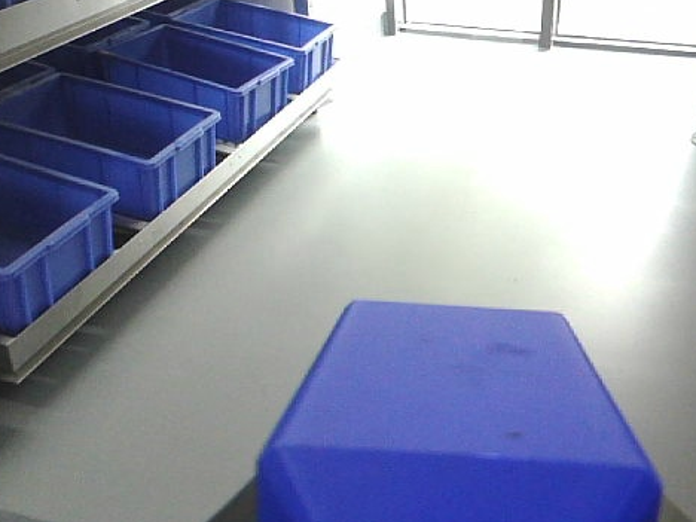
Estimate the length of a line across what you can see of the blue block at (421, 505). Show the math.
True size ≈ 4.6 cm
Edge pixels: (260, 505), (658, 505)
Size in pixels = 658 − 260 = 398 px
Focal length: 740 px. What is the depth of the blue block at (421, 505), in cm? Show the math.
Distance = focal length × true size ÷ size in pixels = 740 × 4.6 ÷ 398 = 8.6 cm
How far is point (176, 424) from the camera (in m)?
1.56
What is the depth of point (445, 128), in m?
2.92
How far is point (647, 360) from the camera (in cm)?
173.8
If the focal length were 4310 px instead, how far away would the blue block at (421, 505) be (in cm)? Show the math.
Distance = focal length × true size ÷ size in pixels = 4310 × 4.6 ÷ 398 = 49.8 cm
